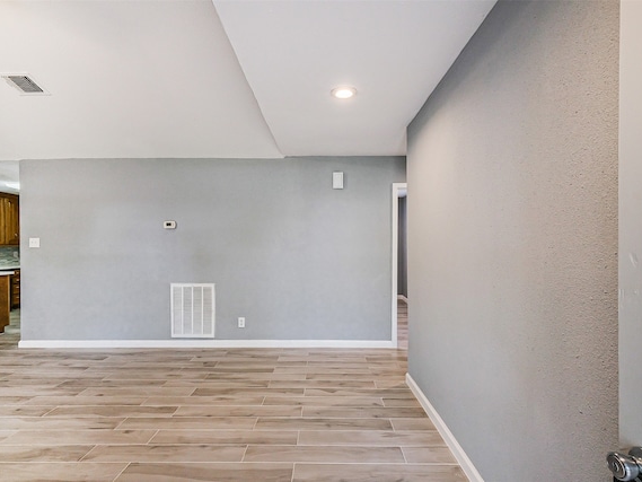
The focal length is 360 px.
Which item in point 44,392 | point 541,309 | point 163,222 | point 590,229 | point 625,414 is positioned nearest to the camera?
point 625,414

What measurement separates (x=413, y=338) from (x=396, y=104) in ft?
5.93

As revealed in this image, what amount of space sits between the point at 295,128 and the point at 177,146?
159cm

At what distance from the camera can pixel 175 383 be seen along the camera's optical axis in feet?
10.5

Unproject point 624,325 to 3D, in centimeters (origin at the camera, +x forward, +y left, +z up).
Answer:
(63, -52, -15)

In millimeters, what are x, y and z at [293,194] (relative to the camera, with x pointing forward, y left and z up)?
(4269, 317, 541)

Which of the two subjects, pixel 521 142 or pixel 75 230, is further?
pixel 75 230

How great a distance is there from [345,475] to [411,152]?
231 centimetres

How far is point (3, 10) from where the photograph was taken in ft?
7.74

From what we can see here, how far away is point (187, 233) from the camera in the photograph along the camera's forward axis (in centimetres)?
428

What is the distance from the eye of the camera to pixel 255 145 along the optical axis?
13.2 feet

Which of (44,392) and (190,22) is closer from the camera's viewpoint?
(190,22)

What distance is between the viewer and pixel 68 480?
1917 millimetres

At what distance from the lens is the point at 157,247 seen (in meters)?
4.29

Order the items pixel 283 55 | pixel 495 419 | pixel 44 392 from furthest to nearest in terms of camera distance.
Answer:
pixel 44 392, pixel 283 55, pixel 495 419

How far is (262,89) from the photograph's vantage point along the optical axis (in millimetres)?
2388

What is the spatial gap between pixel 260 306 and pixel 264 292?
0.55 ft

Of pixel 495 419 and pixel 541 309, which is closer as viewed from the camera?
pixel 541 309

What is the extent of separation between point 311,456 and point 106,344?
130 inches

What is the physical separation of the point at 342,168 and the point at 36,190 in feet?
11.9

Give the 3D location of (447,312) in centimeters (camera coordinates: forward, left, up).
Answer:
(217, -75, -42)

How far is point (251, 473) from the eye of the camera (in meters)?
1.96

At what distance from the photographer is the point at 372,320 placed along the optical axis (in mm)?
4251
